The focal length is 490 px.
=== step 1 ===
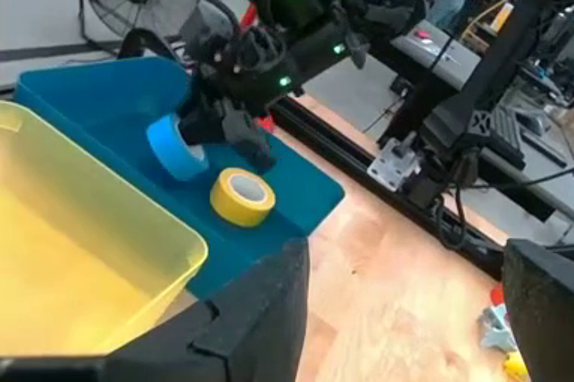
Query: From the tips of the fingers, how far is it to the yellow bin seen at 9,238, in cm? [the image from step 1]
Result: 33.7 cm
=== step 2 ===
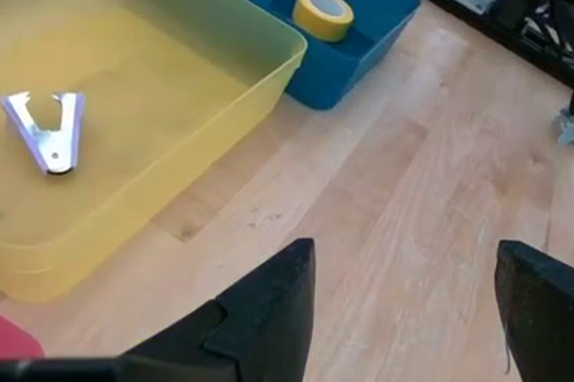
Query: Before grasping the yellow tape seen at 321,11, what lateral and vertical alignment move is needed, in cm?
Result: 4.9 cm to the left and 3.9 cm up
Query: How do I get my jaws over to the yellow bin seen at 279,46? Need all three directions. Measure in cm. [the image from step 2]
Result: 7.4 cm to the left, 1.6 cm up and 30.0 cm forward
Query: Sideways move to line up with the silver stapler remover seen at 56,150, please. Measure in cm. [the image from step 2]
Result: 19.1 cm to the left
